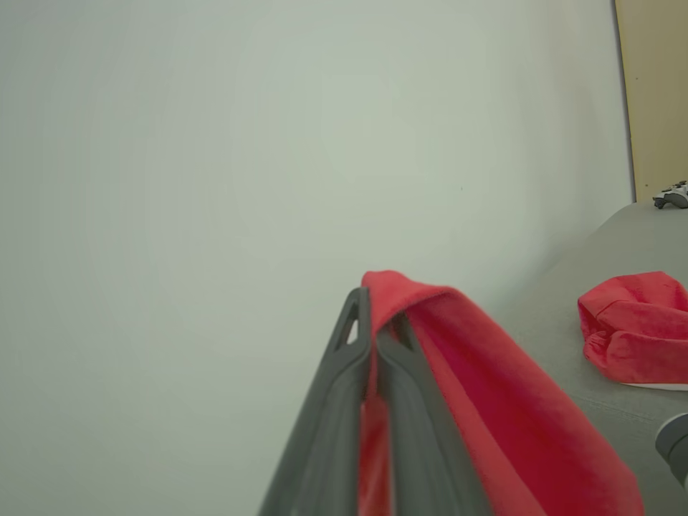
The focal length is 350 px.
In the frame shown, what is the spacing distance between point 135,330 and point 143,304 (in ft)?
0.155

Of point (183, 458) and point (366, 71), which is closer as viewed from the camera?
point (183, 458)

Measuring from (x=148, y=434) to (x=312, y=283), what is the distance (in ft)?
1.408

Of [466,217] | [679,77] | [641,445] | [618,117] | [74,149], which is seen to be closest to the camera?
[641,445]

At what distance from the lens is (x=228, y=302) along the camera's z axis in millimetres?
727

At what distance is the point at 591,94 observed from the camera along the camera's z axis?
1.415m

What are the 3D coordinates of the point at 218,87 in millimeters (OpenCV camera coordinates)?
(-236, -323, 689)

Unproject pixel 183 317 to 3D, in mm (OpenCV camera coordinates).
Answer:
(-305, 114, 687)

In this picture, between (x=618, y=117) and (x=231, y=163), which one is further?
(x=618, y=117)

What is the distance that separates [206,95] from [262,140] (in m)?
0.125

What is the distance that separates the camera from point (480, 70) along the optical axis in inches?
40.74

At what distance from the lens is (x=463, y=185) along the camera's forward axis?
1028 millimetres

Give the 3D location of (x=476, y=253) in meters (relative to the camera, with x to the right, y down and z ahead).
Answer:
(0.424, -0.015, 1.080)

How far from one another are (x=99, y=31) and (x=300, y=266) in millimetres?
533

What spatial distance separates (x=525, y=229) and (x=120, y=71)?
1.206 metres

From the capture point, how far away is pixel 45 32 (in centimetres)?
56.1

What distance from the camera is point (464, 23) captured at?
3.220 ft

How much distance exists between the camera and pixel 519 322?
2.358ft

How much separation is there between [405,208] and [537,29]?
898mm

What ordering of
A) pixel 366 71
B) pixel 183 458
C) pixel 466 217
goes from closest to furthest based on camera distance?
pixel 183 458
pixel 366 71
pixel 466 217

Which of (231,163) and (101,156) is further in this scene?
(231,163)

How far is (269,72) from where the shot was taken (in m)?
0.735

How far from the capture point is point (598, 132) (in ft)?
4.829
